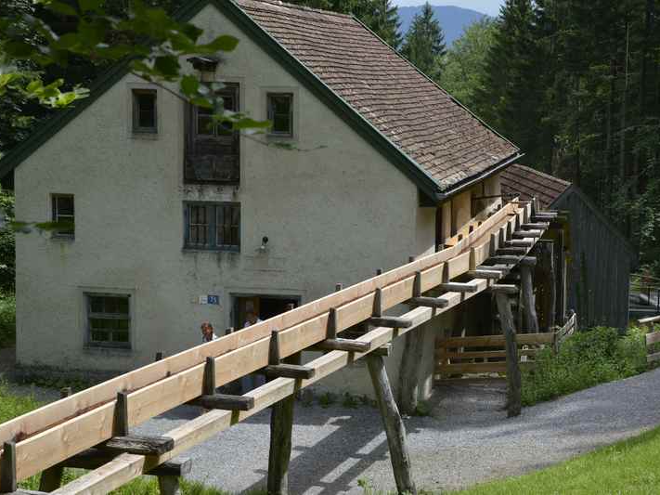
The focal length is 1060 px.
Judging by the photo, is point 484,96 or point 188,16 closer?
point 188,16

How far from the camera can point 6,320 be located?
2487 cm

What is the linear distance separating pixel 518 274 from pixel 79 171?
8.95 metres

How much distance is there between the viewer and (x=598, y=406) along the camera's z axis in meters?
17.4

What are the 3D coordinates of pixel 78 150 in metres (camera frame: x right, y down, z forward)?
(-4.78, -1.84, 20.28)

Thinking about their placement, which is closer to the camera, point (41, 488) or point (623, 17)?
point (41, 488)

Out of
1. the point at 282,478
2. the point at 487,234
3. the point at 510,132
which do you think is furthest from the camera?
the point at 510,132

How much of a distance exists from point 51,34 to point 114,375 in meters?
17.5

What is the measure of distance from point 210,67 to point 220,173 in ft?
6.40

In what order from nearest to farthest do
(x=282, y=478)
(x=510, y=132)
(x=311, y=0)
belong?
(x=282, y=478), (x=311, y=0), (x=510, y=132)

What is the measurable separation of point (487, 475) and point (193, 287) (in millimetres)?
7878

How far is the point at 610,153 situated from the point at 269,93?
108 feet

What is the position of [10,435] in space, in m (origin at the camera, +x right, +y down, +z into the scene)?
(-2.11, 1.24, 7.06)

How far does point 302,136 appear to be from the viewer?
19.2 m

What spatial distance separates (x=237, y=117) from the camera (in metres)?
3.48

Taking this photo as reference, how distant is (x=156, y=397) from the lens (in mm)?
8454

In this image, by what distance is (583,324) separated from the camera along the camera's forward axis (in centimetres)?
2838

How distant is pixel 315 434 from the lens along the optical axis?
17.0m

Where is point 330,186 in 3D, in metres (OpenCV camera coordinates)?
(0.02, -1.12, 19.38)

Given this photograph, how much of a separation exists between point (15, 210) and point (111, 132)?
264 centimetres

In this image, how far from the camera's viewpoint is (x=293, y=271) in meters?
19.7

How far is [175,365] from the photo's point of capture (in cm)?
926

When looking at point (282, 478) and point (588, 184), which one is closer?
point (282, 478)
